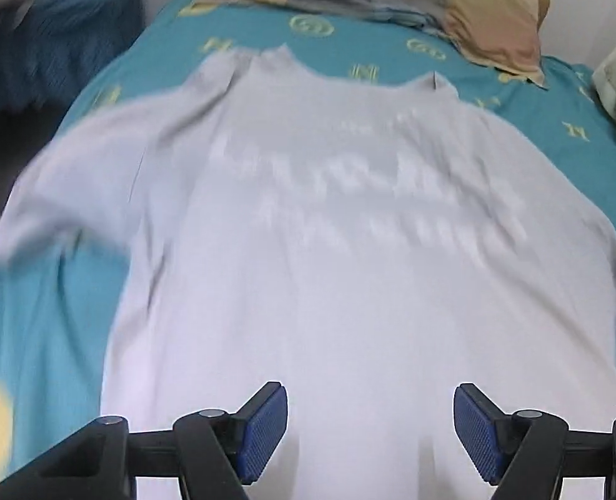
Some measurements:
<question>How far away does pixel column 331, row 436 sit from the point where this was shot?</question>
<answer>roughly 9.1 in</answer>
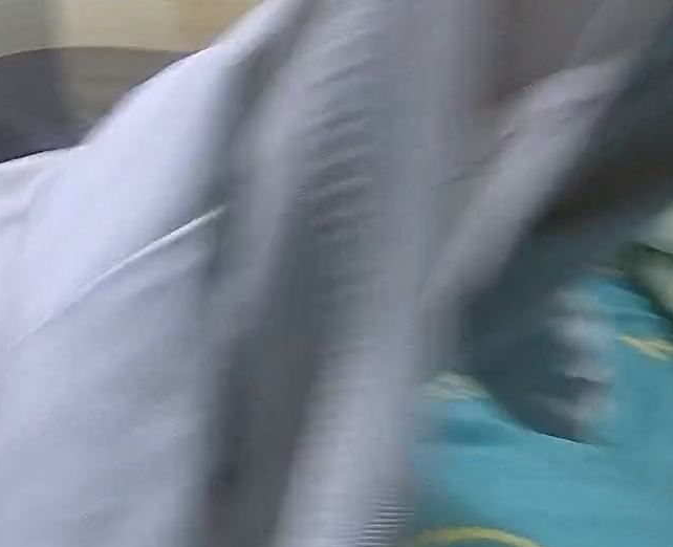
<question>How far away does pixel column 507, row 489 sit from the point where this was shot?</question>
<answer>roughly 13.8 in</answer>
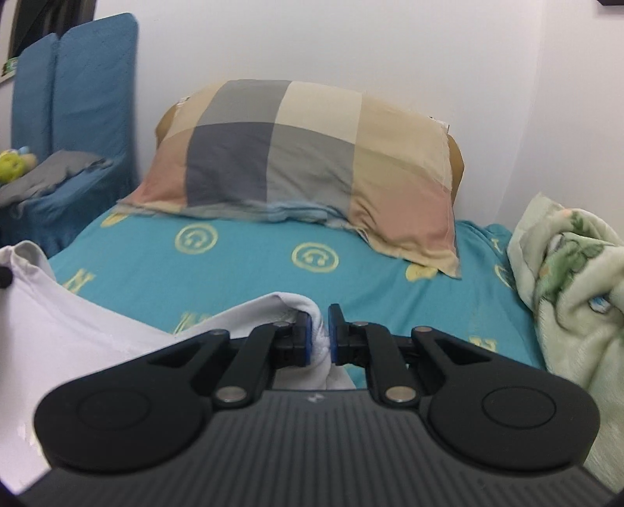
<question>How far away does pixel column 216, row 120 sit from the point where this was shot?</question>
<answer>roughly 20.9 in</answer>
